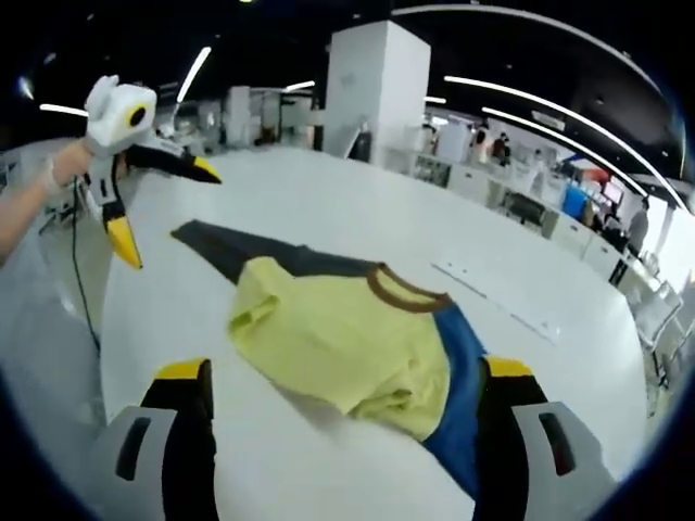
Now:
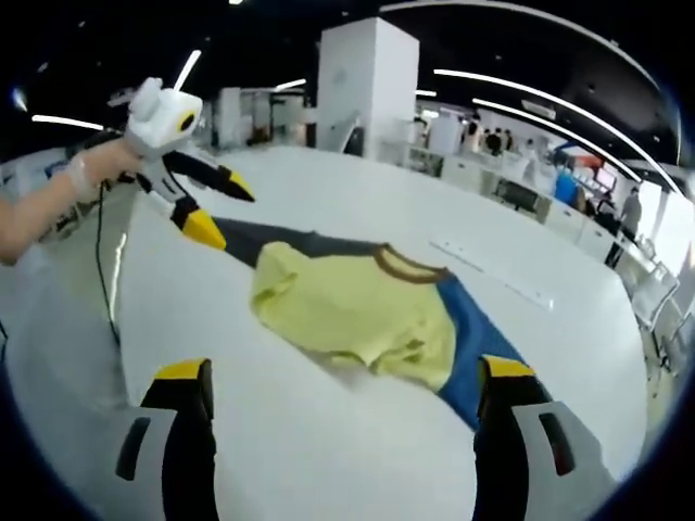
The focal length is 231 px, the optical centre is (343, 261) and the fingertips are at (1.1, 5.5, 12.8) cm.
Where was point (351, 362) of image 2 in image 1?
[330, 405]
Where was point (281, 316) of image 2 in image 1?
[258, 346]
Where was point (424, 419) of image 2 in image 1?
[405, 471]
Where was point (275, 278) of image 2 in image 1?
[253, 301]
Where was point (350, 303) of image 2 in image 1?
[335, 334]
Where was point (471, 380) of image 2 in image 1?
[463, 428]
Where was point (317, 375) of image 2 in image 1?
[292, 416]
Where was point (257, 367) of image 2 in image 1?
[229, 401]
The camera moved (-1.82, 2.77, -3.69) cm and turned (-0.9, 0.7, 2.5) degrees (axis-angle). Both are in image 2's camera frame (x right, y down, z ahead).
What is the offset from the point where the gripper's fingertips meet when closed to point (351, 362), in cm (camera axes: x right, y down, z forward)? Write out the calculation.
Same point in image 1: (330, 405)
Lens distortion: too large to triangulate
Depth: about 23.1 cm
Right of the camera: about 0.8 cm
Down from the camera: about 10.9 cm
From the fingertips = (right, down, depth) - fingertips = (0.8, 10.9, 23.1) - (1.1, 5.5, 12.8) = (-0.3, 5.4, 10.3) cm
Between the fingers? no
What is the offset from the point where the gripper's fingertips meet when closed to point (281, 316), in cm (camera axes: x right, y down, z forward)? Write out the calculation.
Same point in image 1: (258, 346)
Lens distortion: too large to triangulate
Depth: about 28.2 cm
Right of the camera: about -7.9 cm
Down from the camera: about 7.1 cm
From the fingertips = (right, down, depth) - fingertips = (-7.9, 7.1, 28.2) - (1.1, 5.5, 12.8) = (-9.0, 1.6, 15.4) cm
Between the fingers? no
